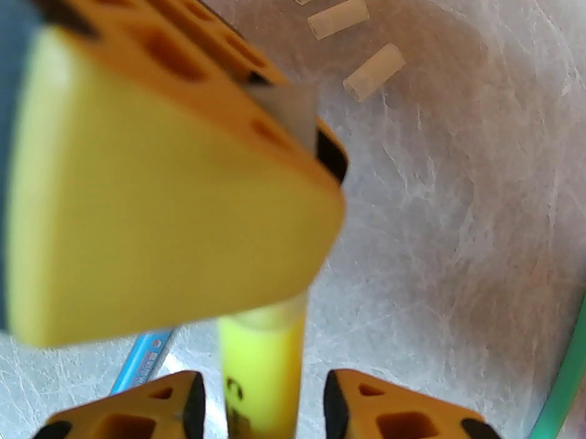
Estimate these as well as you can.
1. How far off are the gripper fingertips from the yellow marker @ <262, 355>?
24 mm.
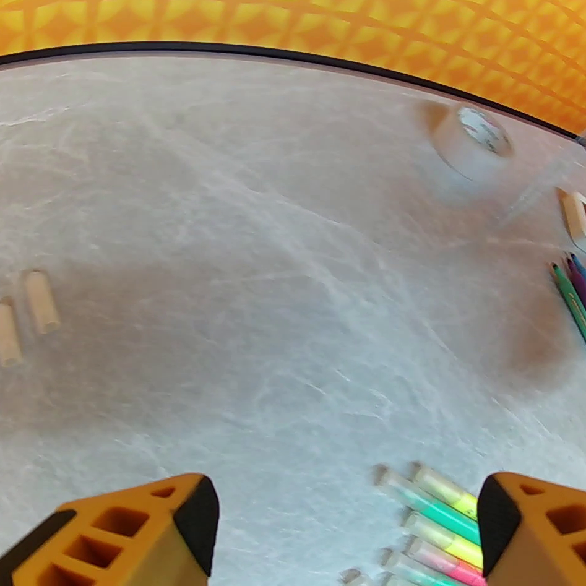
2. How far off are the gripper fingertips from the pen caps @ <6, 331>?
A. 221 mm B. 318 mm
A
